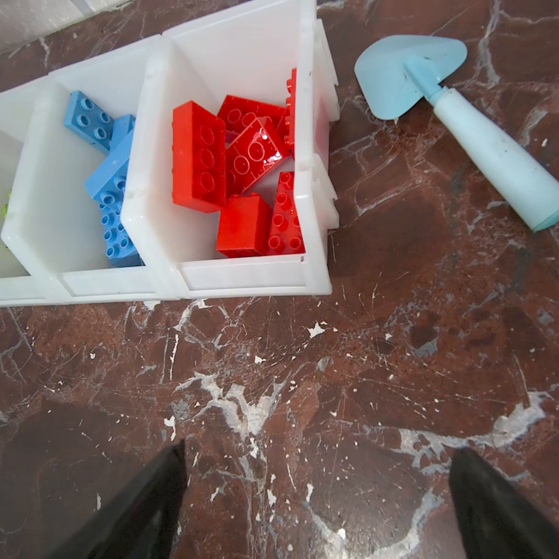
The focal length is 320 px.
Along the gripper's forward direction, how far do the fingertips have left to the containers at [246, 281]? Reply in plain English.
About 131 millimetres.
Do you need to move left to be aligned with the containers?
yes
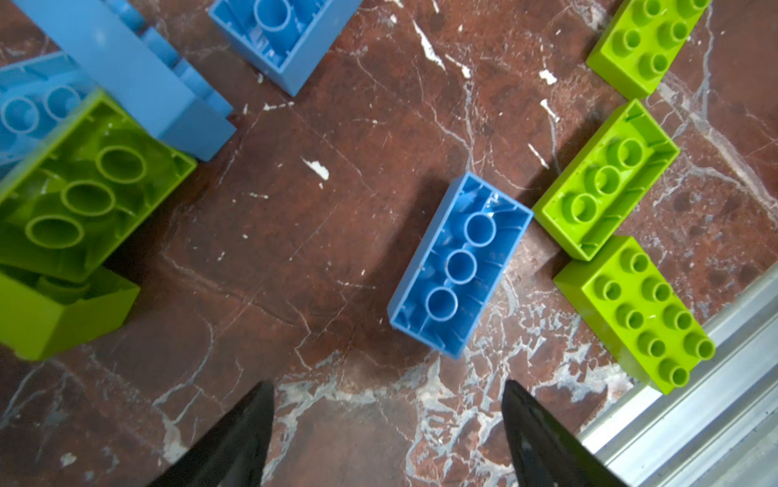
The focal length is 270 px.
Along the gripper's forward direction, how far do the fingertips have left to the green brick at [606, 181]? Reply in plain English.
About 64 millimetres.
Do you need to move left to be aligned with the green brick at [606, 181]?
no
